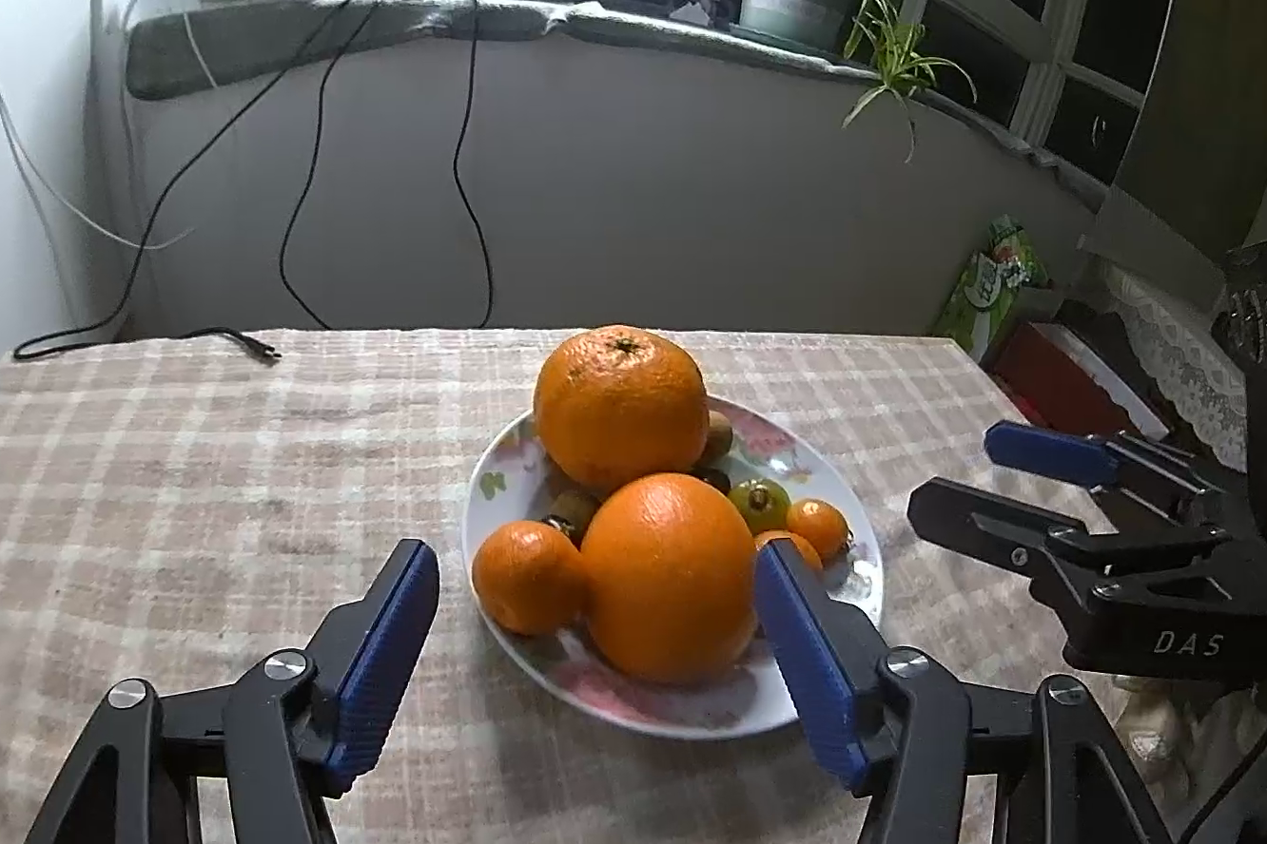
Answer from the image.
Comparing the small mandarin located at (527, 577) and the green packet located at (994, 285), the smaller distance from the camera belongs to the small mandarin.
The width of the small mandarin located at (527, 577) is 35 millimetres.
